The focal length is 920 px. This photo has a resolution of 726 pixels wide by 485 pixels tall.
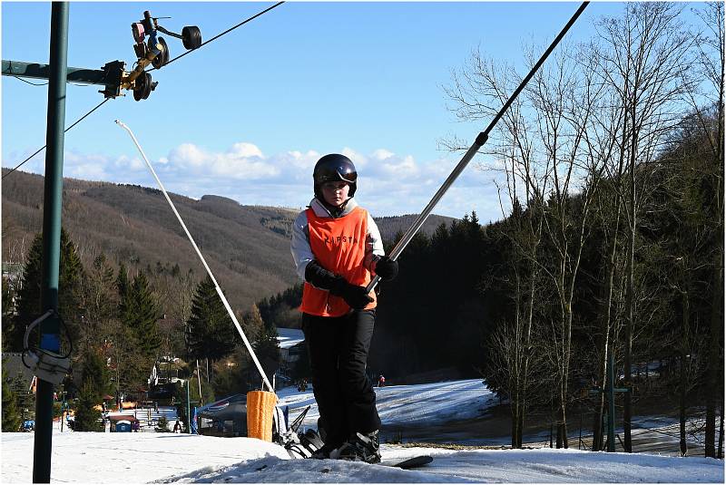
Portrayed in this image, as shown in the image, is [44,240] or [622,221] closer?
[44,240]

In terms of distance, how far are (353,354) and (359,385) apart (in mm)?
240

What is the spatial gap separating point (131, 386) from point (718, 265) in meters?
46.9

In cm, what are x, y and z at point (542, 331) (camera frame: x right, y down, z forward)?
(673, 334, 3459)

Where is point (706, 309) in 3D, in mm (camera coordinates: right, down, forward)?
(11838, 2314, 31734)

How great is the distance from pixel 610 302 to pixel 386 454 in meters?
18.0

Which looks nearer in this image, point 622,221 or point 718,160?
point 718,160

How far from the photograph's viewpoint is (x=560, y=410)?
2612 cm

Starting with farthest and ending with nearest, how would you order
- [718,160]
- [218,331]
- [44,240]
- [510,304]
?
[218,331]
[510,304]
[718,160]
[44,240]

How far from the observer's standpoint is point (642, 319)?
2748 cm

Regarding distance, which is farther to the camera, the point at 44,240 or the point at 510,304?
the point at 510,304

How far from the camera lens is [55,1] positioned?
230 inches

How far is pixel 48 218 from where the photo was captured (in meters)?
5.81

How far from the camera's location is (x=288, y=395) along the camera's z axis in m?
66.8

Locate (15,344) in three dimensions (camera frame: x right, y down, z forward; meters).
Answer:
(-24.34, 7.13, 64.56)

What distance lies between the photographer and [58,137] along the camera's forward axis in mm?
5891

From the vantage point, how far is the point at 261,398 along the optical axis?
10078mm

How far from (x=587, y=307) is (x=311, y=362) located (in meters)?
34.2

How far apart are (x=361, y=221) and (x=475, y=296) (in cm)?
6041

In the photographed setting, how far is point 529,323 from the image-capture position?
28219 mm

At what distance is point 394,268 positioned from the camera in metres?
5.90

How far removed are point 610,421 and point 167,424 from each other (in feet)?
119

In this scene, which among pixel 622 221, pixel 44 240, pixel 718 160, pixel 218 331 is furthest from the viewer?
pixel 218 331
